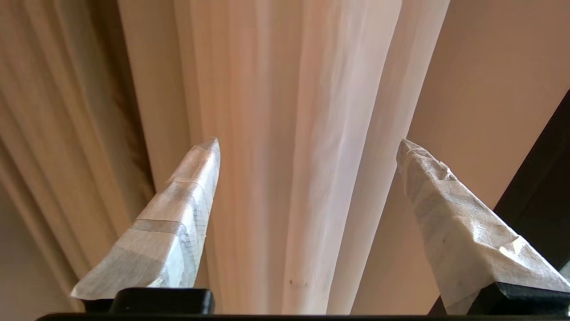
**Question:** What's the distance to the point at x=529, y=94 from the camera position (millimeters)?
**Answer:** 236 millimeters from the camera.

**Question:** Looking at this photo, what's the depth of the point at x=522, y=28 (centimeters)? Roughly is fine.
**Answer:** 22 centimeters or so.

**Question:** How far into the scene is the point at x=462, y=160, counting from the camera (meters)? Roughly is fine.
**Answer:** It's roughly 0.29 meters from the lens.

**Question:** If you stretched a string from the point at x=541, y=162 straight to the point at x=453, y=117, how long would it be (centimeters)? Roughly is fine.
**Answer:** 12 centimeters or so.

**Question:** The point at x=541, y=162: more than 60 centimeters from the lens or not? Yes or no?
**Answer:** no

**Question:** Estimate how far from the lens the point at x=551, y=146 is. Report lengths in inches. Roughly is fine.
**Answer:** Roughly 11 inches.

